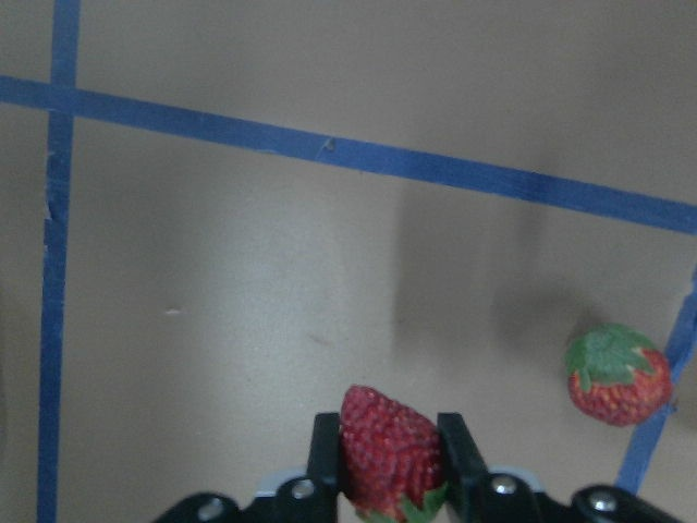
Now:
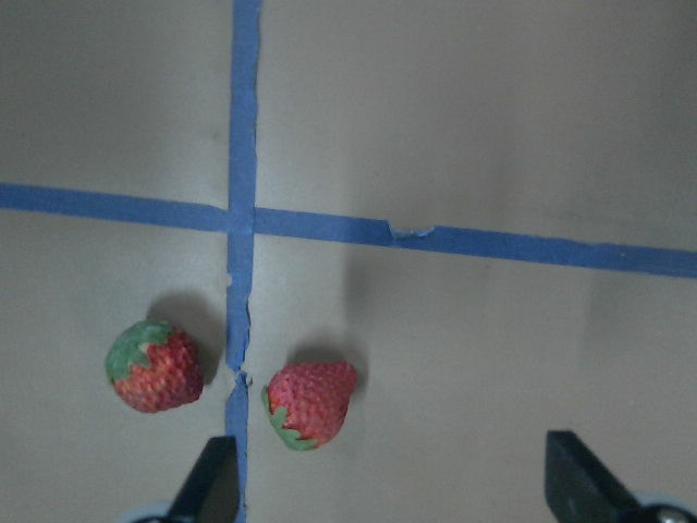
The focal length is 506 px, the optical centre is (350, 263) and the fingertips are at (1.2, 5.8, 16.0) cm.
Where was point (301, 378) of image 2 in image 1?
out of view
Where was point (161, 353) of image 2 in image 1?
[654, 361]
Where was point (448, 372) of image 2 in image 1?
out of view
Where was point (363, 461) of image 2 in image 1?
out of view
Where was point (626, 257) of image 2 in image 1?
out of view
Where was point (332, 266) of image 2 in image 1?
out of view
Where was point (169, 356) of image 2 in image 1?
[660, 366]
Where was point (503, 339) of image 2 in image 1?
out of view
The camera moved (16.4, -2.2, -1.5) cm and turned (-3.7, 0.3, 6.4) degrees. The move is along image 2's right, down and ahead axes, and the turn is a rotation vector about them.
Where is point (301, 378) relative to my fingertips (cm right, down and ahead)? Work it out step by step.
Match in image 1: out of view, so can't triangulate
Depth ~ 18.1 cm
Right of the camera = (x - centre x) * depth / focal length = (301 - 350) * 18.1 / 506 = -1.8 cm
Down from the camera = (y - centre y) * depth / focal length = (378 - 263) * 18.1 / 506 = 4.1 cm
From the fingertips = (right, down, depth) - fingertips = (-1.8, 4.1, 18.1) - (1.2, 5.8, 16.0) = (-3.0, -1.7, 2.1) cm
Between the fingers? no
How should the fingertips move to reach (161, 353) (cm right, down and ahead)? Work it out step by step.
Match in image 1: (654, 361)
Lens distortion: small
Corrected for the turn = (654, 361) rotated by (3.7, -0.3, -6.4) degrees = (655, 293)
Parallax in x = 655 - 161 = 494 px
Pixels from centre = 655 - 350 = 305 px
Depth = (focal length * move right - pixels from centre * move ahead) / parallax = (506 * 16.4 - 305 * (-1.5)) / 494 = (8298.4 - (-457.5)) / 494 = 8755.9 / 494 = 17.7 cm
Right of the camera = (x - centre x) * depth / focal length = (161 - 350) * 17.7 / 506 = -6.6 cm
Down from the camera = (y - centre y) * depth / focal length = (353 - 263) * 17.7 / 506 = 3.1 cm
From the fingertips = (right, down, depth) - fingertips = (-6.6, 3.1, 17.7) - (1.2, 5.8, 16.0) = (-7.8, -2.7, 1.7) cm
Between the fingers? no
